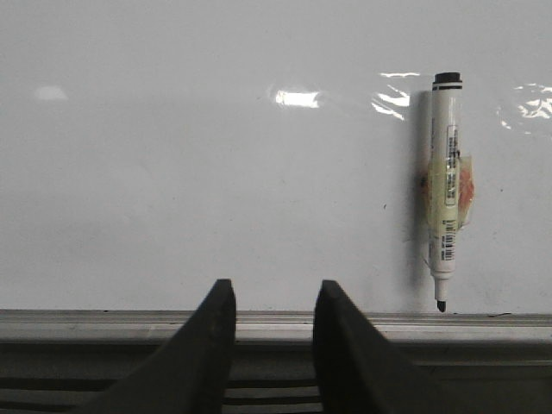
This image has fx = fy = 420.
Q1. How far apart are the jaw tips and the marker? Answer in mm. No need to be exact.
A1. 160

